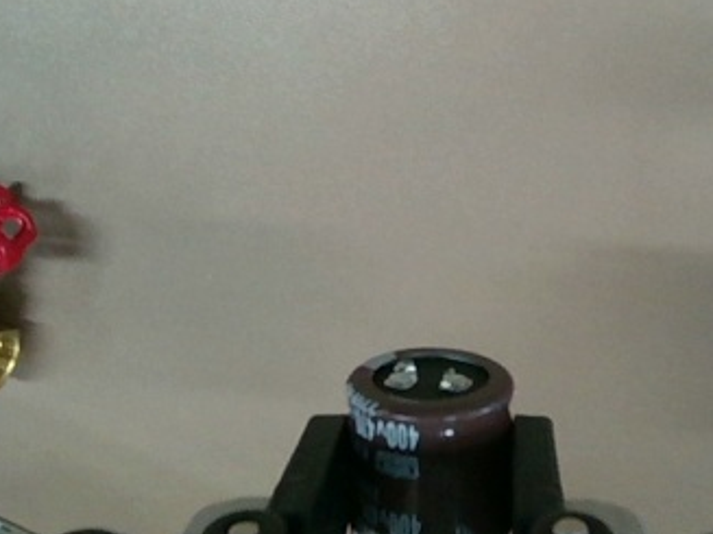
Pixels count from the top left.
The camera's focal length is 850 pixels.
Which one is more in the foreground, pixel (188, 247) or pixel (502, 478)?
Pixel (502, 478).
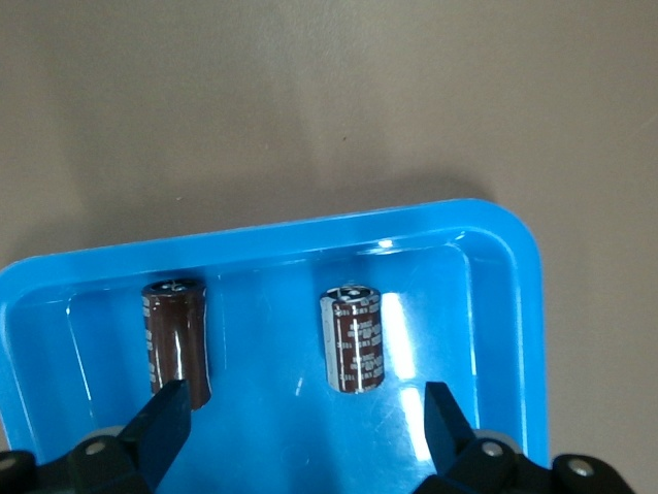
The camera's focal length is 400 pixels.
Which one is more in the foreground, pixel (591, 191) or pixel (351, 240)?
Pixel (351, 240).
